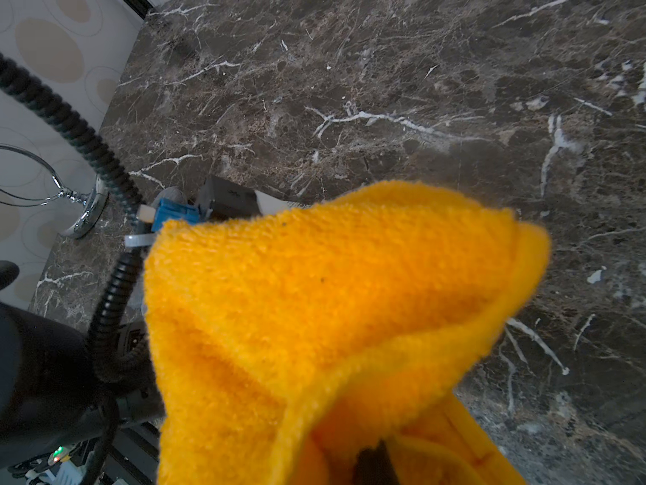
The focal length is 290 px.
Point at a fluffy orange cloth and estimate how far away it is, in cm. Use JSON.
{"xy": [322, 317], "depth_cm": 6.3}
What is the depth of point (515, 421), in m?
0.207
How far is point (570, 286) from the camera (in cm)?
21.2
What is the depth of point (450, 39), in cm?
30.7
